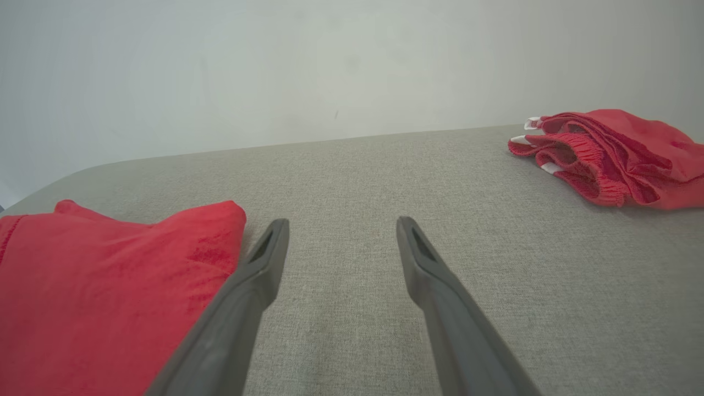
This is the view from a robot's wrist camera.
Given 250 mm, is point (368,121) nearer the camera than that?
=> No
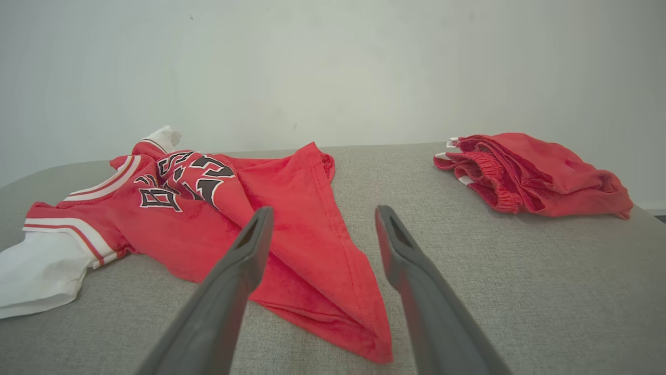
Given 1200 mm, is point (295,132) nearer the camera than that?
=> Yes
